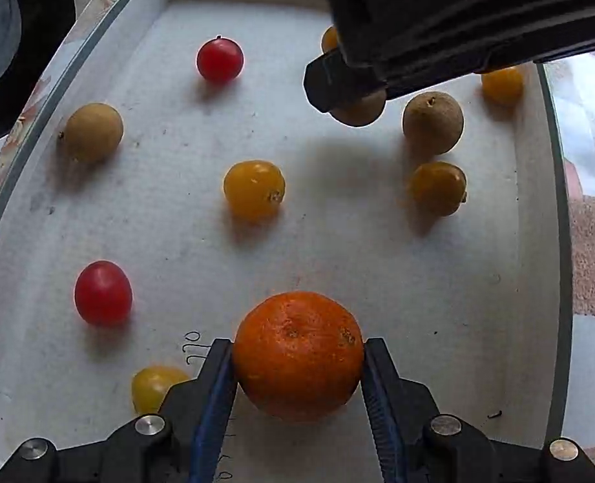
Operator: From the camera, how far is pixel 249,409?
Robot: Approx. 12.7cm
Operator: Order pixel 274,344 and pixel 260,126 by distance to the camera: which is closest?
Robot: Pixel 274,344
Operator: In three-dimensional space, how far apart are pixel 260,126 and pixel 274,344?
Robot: Approx. 10.0cm
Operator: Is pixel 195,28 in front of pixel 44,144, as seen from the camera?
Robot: No
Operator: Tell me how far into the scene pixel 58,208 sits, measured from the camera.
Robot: Approx. 15.4cm
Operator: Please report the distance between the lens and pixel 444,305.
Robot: Approx. 14.2cm
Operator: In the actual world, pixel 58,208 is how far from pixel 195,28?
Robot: Approx. 11.9cm
